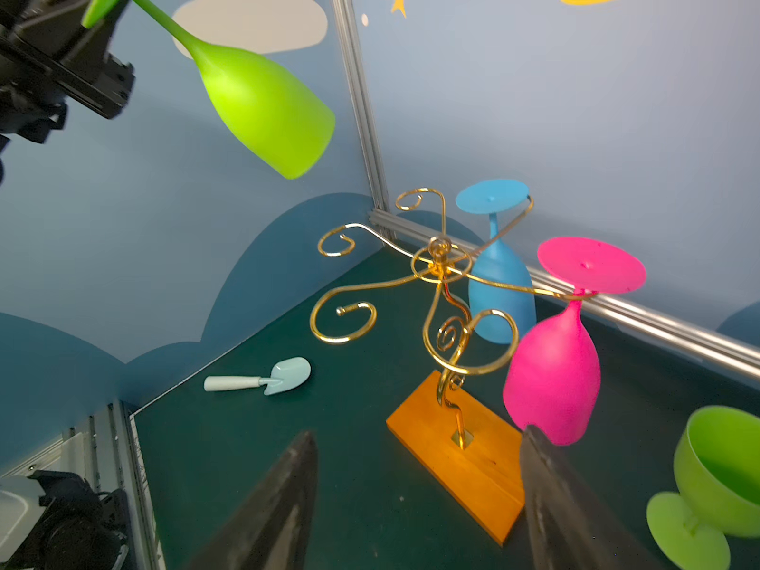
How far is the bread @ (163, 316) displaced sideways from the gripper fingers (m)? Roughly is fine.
No bread in this image.
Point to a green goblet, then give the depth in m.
(742, 473), 0.31 m
